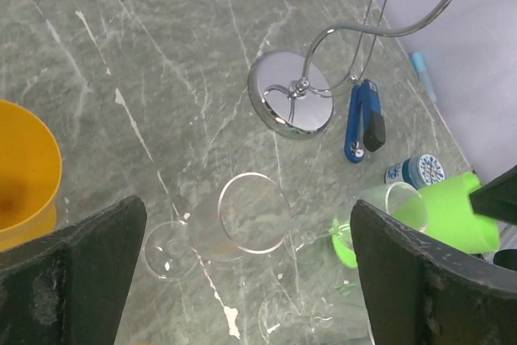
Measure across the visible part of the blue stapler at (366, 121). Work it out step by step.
True size: about 6.3 cm
Edges: (347, 119), (384, 124)
Apparent size = sqrt((384 - 347)^2 + (124 - 119)^2) = 37 px
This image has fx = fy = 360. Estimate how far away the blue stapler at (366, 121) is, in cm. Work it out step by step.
Depth = focal length * true size / apparent size = 360 * 6.3 / 37 = 61.3 cm
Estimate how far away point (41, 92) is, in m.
0.396
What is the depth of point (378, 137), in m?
0.550
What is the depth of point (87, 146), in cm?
40.0
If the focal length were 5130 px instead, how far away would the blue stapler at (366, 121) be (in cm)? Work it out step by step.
Depth = focal length * true size / apparent size = 5130 * 6.3 / 37 = 873.5 cm
